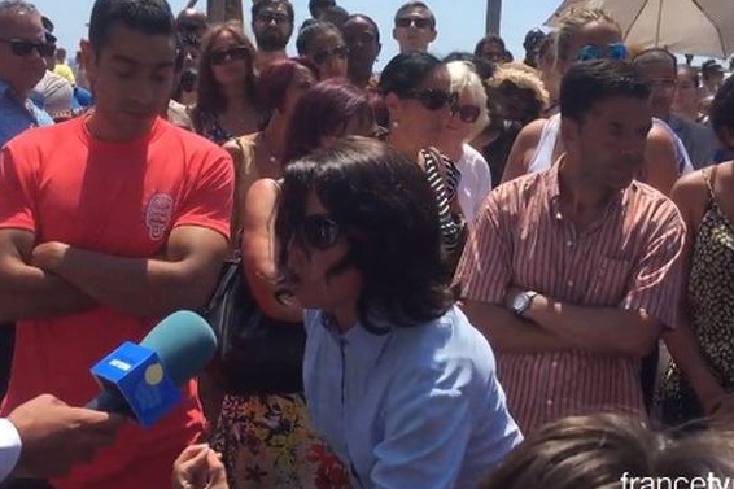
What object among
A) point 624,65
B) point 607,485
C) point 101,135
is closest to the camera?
point 607,485

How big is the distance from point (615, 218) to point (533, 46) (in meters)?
6.08

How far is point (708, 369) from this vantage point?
3.77 m

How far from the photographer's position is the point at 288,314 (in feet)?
11.5

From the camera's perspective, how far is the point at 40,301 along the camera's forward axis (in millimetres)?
3041

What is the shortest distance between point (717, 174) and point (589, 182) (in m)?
0.54

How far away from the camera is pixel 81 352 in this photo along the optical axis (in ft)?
10.1

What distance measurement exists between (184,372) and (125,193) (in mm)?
702

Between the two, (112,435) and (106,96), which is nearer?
(112,435)

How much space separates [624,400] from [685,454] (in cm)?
225

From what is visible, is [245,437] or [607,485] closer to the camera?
[607,485]

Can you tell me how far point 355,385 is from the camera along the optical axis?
2.52 metres

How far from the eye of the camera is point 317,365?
2688 mm

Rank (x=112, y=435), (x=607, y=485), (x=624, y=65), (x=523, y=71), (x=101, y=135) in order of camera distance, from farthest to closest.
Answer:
(x=523, y=71) → (x=624, y=65) → (x=101, y=135) → (x=112, y=435) → (x=607, y=485)

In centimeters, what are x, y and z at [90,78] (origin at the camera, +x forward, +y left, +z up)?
(338, 77, 46)

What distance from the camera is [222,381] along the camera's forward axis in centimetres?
362

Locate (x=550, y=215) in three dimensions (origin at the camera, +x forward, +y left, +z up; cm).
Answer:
(355, -53, 8)

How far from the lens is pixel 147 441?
3071mm

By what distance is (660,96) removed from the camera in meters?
5.71

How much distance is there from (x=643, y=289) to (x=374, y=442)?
130 cm

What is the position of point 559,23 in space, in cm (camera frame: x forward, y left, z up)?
(566, -89, 102)

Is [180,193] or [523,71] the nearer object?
[180,193]

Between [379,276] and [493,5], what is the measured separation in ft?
40.2
